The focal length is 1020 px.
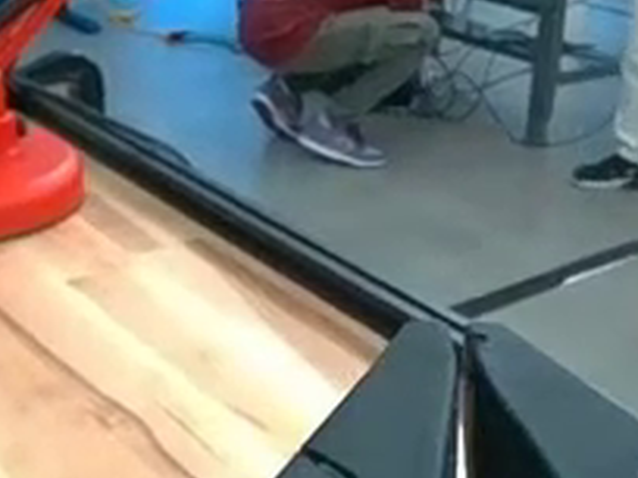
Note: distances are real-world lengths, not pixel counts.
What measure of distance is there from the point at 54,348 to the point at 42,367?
0.053 feet

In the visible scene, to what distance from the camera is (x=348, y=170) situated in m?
2.735

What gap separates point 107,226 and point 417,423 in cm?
53.4

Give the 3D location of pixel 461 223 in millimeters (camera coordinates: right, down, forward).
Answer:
(349, -39, 2462)

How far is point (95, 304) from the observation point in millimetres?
510

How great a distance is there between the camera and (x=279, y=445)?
41.1cm

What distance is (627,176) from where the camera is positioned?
2748 mm

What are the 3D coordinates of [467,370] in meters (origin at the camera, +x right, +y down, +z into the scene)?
(0.014, 0.012, 0.093)

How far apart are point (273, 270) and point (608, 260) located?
1.879 m

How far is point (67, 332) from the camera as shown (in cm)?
48.3

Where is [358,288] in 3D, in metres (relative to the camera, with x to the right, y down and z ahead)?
(0.021, 0.025, 0.516)

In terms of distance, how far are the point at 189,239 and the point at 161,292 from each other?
6.4cm

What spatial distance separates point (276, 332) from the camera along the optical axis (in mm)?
493

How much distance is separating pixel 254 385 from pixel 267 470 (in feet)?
0.200

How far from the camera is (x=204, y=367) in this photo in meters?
0.463

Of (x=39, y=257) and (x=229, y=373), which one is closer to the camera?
(x=229, y=373)

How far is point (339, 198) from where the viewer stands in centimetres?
254.7

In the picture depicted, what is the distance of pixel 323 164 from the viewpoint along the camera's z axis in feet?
9.113

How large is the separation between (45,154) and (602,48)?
135.42 inches
